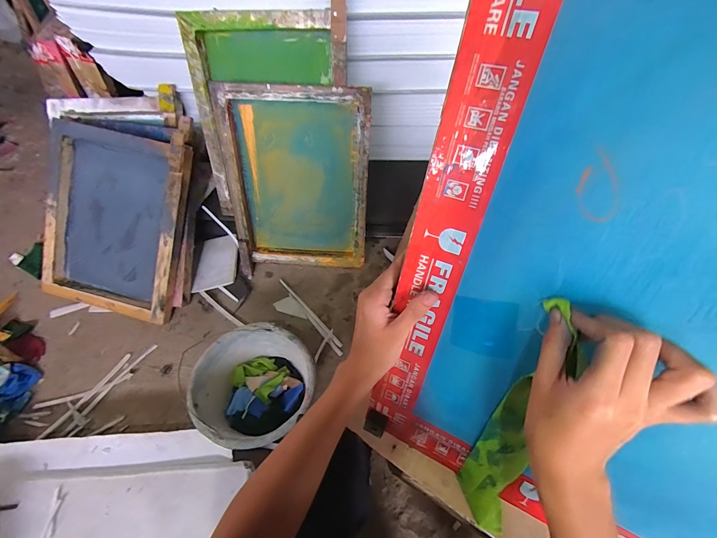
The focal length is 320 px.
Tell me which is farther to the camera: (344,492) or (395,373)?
(344,492)

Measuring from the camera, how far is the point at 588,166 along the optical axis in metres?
0.20

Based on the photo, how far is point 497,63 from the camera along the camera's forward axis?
19.8cm

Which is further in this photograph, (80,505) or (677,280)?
(80,505)

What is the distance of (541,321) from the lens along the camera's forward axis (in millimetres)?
250

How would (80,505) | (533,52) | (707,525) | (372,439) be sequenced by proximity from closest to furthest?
(533,52)
(707,525)
(372,439)
(80,505)

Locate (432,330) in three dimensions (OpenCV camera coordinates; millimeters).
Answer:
(66, 55, 293)

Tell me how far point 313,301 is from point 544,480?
0.76 metres

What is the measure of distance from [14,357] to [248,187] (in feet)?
2.41

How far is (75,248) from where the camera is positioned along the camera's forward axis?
35.49 inches

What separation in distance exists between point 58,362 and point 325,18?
42.01 inches

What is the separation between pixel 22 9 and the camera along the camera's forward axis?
1681 millimetres

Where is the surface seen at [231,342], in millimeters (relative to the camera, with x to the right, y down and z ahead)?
(-287, 166, 733)

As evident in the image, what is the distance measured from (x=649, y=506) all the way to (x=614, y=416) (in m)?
0.15

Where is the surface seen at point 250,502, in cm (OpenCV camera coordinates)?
(-9.6, 20.7, 28.8)

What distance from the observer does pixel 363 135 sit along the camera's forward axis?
30.26 inches

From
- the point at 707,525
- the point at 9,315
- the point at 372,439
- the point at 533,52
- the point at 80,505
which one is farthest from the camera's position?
the point at 9,315

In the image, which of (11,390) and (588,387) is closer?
(588,387)

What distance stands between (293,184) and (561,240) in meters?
0.75

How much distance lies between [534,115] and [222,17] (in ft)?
2.57

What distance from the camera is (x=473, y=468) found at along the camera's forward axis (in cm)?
32.9

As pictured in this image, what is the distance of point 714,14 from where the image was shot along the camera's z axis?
0.15 m

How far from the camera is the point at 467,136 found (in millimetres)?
220
